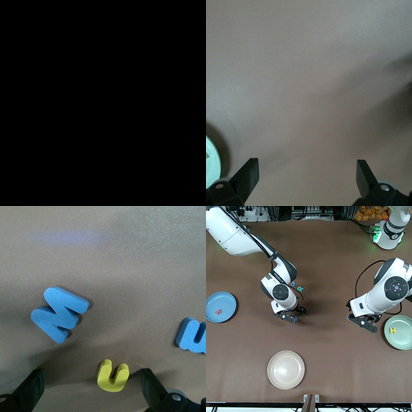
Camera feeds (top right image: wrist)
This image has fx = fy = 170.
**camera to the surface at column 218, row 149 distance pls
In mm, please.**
373 mm

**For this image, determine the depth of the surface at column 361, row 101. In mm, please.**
370 mm

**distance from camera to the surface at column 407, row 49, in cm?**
35.4 cm

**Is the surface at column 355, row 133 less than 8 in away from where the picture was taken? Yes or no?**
no

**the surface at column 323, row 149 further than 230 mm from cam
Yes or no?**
yes

